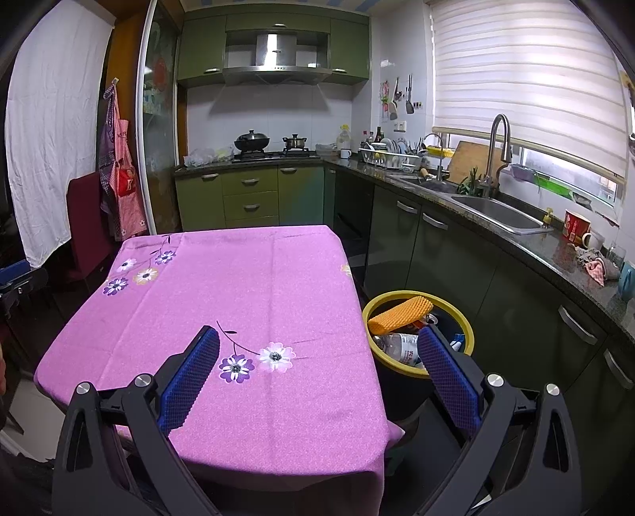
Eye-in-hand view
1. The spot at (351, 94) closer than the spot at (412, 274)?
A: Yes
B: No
B
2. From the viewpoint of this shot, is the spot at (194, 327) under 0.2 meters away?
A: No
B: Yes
A
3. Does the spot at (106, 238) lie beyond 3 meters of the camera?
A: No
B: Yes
A
